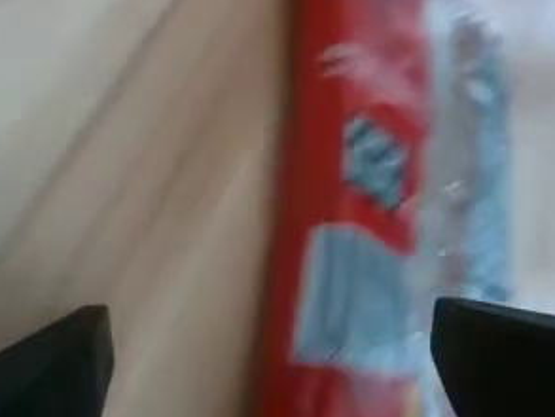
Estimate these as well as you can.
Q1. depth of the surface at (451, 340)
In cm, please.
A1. Around 9.9 centimeters.

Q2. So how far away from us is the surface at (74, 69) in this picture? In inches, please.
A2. About 4.0 inches from the camera.

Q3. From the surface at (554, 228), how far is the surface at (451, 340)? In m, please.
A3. About 0.167 meters, straight-line.

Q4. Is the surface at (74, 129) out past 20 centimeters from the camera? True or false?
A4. false

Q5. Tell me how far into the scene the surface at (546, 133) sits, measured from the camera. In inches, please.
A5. 10.0 inches, roughly.

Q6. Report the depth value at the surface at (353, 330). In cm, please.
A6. 12.3 centimeters.

